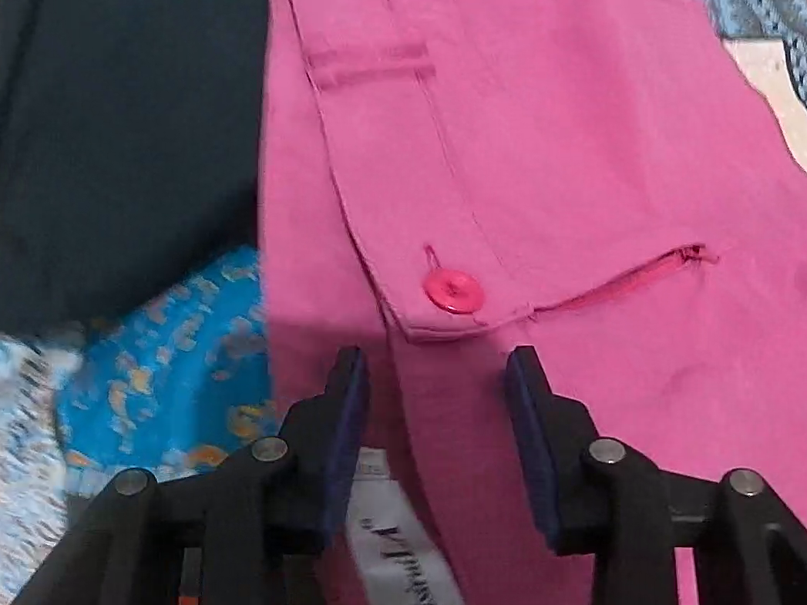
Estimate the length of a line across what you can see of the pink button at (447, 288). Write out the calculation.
True span ≈ 1.8 cm
Endpoints: (424, 280), (482, 302)
Span in pixels = √((482 − 424)² + (302 − 280)²) = 62 px
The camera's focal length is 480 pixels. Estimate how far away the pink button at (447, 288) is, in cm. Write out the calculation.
Depth = focal length × true span / span in pixels = 480 × 1.8 / 62 = 13.9 cm
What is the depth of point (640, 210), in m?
0.185
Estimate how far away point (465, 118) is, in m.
0.179
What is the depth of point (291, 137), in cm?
14.5
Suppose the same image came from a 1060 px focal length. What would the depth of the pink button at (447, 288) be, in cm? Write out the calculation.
Depth = focal length × true span / span in pixels = 1060 × 1.8 / 62 = 30.8 cm
